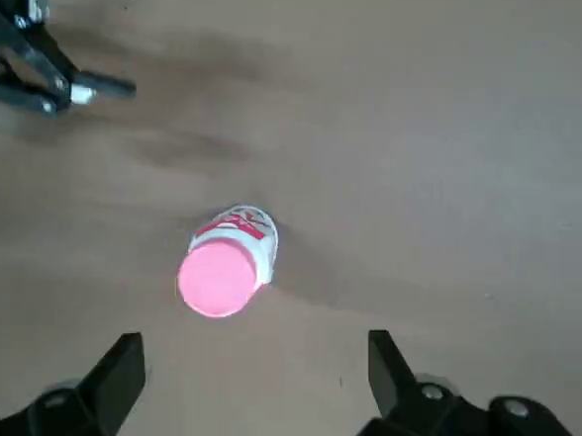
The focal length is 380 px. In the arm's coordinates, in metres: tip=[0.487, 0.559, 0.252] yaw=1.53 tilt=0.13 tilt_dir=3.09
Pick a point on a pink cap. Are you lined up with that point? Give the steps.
Pink cap: at (218, 276)
Spot straight below the gripper: (273, 256)
Offset right in the image ≈ -0.022 m
Offset up in the image ≈ 0.018 m, ignoring height (the point only appears below the landing spot because of the viewpoint)
Image right, in the arm's axes = (cos(yaw), sin(yaw)) = (cos(1.53), sin(1.53)) = (0.041, 0.999)
Image up, in the arm's axes = (-sin(yaw), cos(yaw)) = (-0.999, 0.041)
Move = offset right · image right + offset up · image up = -0.022 · (0.041, 0.999) + 0.018 · (-0.999, 0.041) = (-0.019, -0.021) m
Goal = tip + move = (0.487, 0.559) + (-0.019, -0.021) = (0.468, 0.538) m
Distance to move = √((-0.019)² + (-0.021)²) = 0.028 m
Lined up (within 0.02 m)? 0.028 ≥ 0.02, so no
